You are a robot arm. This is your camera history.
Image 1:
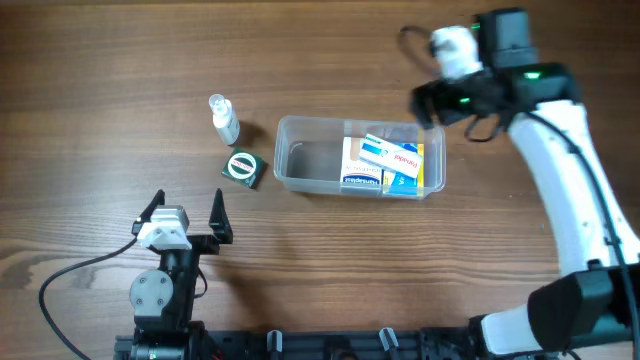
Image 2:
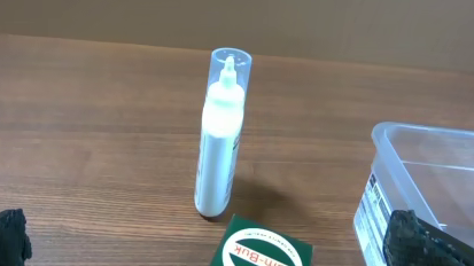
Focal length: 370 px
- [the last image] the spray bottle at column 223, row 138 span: 14.3 centimeters
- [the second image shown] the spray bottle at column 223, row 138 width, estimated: 2.9 centimeters
